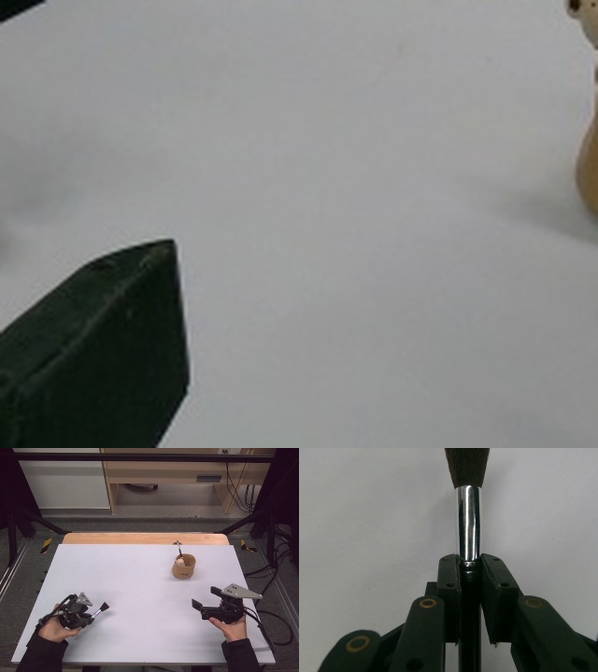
distance camera the spot at pixel [169, 76]
(Unit: mm) Number only.
465

How far back from the lens is the spot at pixel [35, 23]? (Unit: mm) Number only.
594

Who is nearer to the camera, the spot at pixel [203, 32] or the spot at pixel [371, 315]?
spot at pixel [371, 315]

please estimate depth for the spot at pixel [528, 203]
(Unit: mm) Number only.
288

